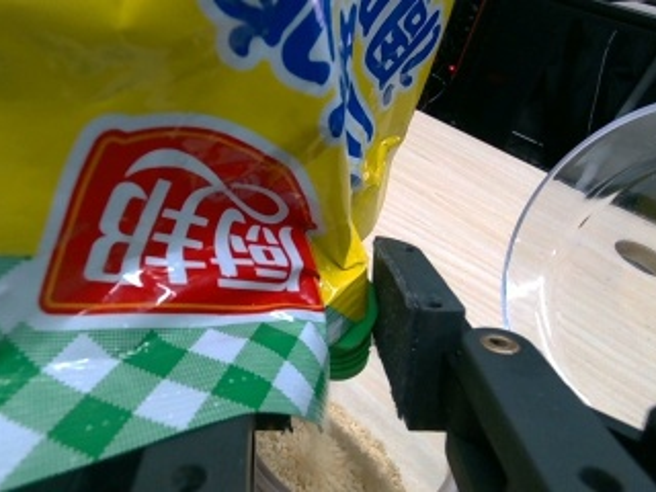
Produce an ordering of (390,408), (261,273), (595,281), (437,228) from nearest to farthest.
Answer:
(261,273), (595,281), (390,408), (437,228)

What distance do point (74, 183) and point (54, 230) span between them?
1.0 cm

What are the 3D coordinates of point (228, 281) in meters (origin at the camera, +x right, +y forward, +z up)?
(-0.016, 0.071, -0.006)

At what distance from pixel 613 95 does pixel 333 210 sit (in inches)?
74.37

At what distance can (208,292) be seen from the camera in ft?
0.23

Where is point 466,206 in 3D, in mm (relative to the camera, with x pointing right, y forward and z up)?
(125, 417, 36)

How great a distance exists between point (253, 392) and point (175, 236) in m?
0.03

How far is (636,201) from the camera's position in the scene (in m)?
0.13

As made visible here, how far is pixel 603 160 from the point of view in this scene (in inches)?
4.92

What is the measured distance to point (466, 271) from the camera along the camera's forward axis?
1.112 feet

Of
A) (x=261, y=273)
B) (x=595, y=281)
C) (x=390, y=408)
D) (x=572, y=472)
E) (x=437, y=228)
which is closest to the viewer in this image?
(x=572, y=472)

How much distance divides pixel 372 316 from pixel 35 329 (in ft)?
0.21

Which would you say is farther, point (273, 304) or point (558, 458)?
point (273, 304)

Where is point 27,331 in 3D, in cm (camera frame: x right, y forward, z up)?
(-4.0, 5.6, -1.1)

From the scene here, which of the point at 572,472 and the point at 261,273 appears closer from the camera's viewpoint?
the point at 572,472

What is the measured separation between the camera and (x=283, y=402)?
65 mm

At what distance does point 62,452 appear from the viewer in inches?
1.98

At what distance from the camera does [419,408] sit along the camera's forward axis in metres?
0.08

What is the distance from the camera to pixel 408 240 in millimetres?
353

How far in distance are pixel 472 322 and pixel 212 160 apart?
254mm

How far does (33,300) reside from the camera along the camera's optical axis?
5.8 centimetres

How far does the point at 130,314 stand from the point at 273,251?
27mm
